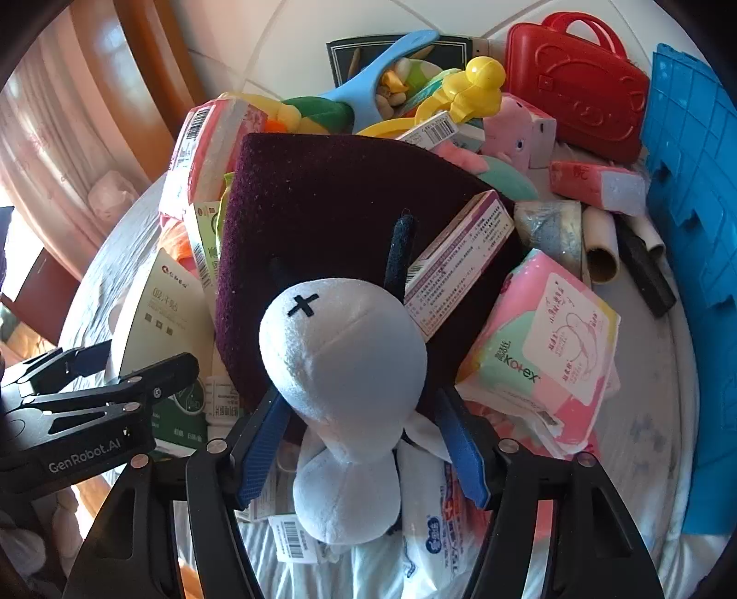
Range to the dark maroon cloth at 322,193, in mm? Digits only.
129
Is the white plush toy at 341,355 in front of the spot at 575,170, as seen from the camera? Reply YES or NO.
YES
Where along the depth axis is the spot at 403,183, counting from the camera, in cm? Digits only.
13.9
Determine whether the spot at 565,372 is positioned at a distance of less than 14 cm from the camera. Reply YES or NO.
YES
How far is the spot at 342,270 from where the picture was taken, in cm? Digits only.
13.5
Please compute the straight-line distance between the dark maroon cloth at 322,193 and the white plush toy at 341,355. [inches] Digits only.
3.4
